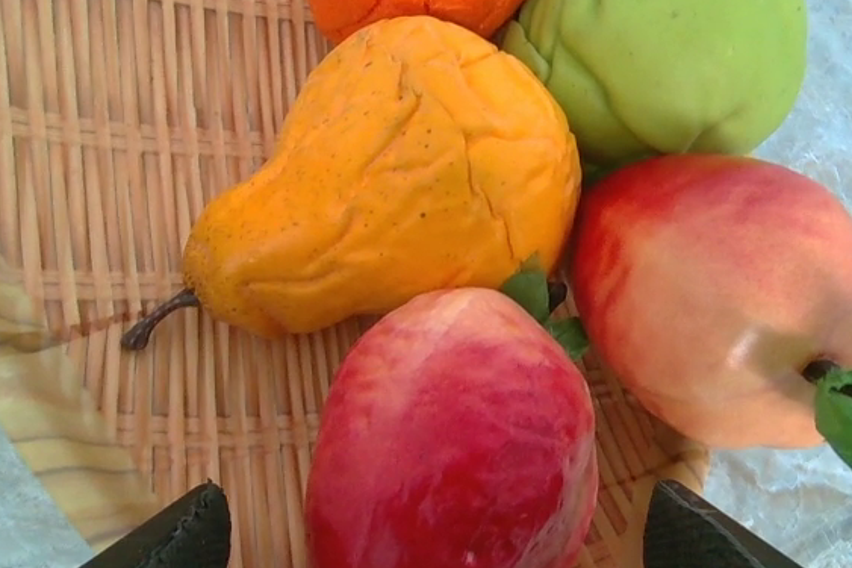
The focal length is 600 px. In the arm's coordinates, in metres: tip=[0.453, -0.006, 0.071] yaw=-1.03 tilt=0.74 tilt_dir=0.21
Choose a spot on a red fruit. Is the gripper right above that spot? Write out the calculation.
Red fruit: at (453, 480)
Going straight down, the gripper lands at: (437, 514)
Error right in the image ≈ -0.002 m
Error up in the image ≈ 0.006 m
Image right, in the arm's axes = (cos(yaw), sin(yaw)) = (cos(-1.03), sin(-1.03)) = (0.515, -0.857)
Image up, in the arm's axes = (-sin(yaw), cos(yaw)) = (0.857, 0.515)
Move = error right × image right + error up × image up = -0.002 × (0.515, -0.857) + 0.006 × (0.857, 0.515) = (0.004, 0.005) m
Goal = tip + move = (0.453, -0.006) + (0.004, 0.005) = (0.457, -0.001) m
Distance to move = √(0.004² + 0.005²) = 0.006 m
Lined up (within 0.02 m)? 0.006 < 0.02, so yes
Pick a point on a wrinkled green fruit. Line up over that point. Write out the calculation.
Wrinkled green fruit: at (668, 49)
Going straight down, the gripper lands at: (437, 514)
Error right in the image ≈ 0.045 m
Error up in the image ≈ 0.085 m
Image right, in the arm's axes = (cos(yaw), sin(yaw)) = (cos(-1.03), sin(-1.03)) = (0.515, -0.857)
Image up, in the arm's axes = (-sin(yaw), cos(yaw)) = (0.857, 0.515)
Move = error right × image right + error up × image up = 0.045 × (0.515, -0.857) + 0.085 × (0.857, 0.515) = (0.096, 0.005) m
Goal = tip + move = (0.453, -0.006) + (0.096, 0.005) = (0.549, -0.001) m
Distance to move = √(0.096² + 0.005²) = 0.096 m
Already lined up (within 0.02 m)? 0.096 ≥ 0.02, so no
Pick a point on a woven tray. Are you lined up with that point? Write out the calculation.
Woven tray: at (126, 76)
Going straight down, the gripper lands at: (437, 514)
Error right in the image ≈ -0.064 m
Error up in the image ≈ 0.101 m
Image right, in the arm's axes = (cos(yaw), sin(yaw)) = (cos(-1.03), sin(-1.03)) = (0.515, -0.857)
Image up, in the arm's axes = (-sin(yaw), cos(yaw)) = (0.857, 0.515)
Move = error right × image right + error up × image up = -0.064 × (0.515, -0.857) + 0.101 × (0.857, 0.515) = (0.054, 0.107) m
Goal = tip + move = (0.453, -0.006) + (0.054, 0.107) = (0.507, 0.101) m
Distance to move = √(0.054² + 0.107²) = 0.120 m
Lined up (within 0.02 m)? 0.120 ≥ 0.02, so no
